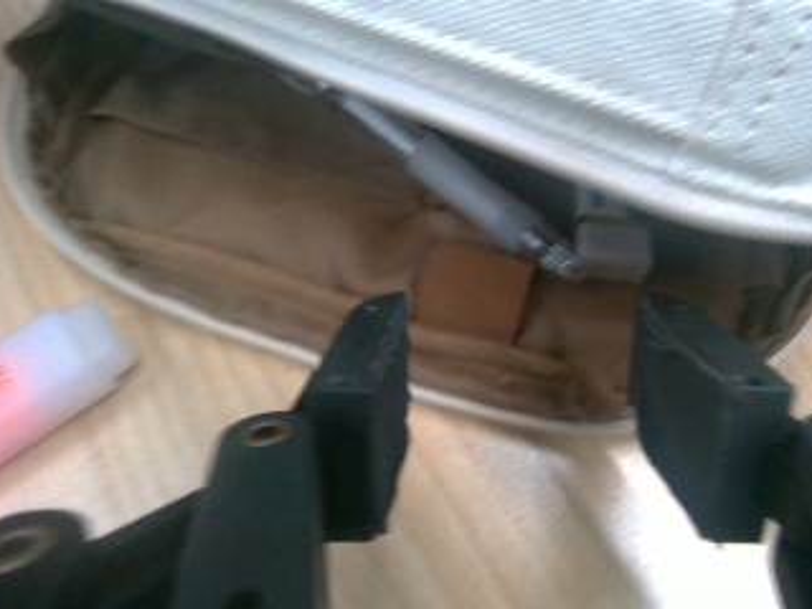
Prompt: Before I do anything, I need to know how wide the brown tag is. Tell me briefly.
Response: The brown tag: about 2.6cm.

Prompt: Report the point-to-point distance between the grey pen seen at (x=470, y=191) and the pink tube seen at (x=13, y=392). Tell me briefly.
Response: Just about 11.6cm.

